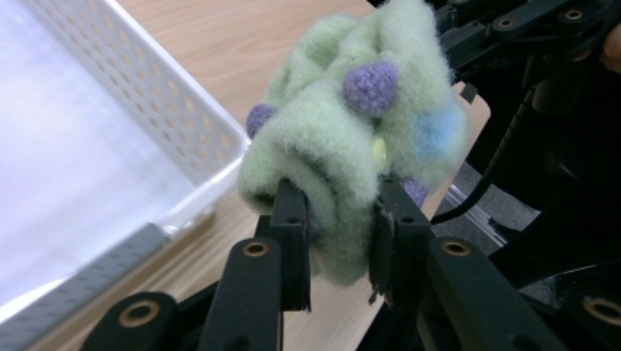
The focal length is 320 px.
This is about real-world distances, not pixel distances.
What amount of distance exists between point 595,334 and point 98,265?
0.139 metres

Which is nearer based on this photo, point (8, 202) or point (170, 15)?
point (8, 202)

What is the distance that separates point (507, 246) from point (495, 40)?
17.23 inches

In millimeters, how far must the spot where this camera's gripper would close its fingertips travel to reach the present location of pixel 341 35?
63

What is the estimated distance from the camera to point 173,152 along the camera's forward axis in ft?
0.743

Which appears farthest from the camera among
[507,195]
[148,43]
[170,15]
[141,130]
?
[507,195]

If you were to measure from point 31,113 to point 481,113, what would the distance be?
0.491 m

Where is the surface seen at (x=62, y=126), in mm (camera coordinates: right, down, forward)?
(-173, -34, 219)

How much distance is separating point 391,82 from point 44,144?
0.764ft

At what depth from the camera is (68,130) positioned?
219 mm

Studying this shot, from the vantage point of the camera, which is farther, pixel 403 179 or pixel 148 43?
pixel 148 43

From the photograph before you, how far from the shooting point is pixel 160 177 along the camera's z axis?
227 millimetres

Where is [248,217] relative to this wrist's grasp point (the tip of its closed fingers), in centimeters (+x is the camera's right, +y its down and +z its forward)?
(-5.6, 2.3, 12.4)

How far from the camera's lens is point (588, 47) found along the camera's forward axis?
5.31 inches

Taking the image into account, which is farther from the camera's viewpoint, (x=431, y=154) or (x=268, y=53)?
(x=268, y=53)

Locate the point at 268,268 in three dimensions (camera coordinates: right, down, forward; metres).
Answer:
(-0.008, 0.018, 0.062)

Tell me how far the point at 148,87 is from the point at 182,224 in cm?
11.3

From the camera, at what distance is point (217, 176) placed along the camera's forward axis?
0.501 feet

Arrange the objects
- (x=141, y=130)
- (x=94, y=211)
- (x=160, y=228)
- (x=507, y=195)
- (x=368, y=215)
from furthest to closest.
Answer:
(x=507, y=195)
(x=141, y=130)
(x=94, y=211)
(x=160, y=228)
(x=368, y=215)

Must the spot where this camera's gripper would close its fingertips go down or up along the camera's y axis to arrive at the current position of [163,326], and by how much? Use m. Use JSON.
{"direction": "down", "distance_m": 0.018}

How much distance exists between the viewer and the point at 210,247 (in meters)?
0.215

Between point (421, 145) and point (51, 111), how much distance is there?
25.2cm

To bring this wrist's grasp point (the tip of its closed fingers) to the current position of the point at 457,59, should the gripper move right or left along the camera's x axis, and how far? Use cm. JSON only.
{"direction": "right", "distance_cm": 5.5}

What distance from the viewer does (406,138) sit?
0.094 metres

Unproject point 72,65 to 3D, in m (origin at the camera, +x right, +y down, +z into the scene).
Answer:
(-0.185, -0.086, 0.246)

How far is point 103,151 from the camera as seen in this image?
0.727 ft

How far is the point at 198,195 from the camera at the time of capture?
143 mm
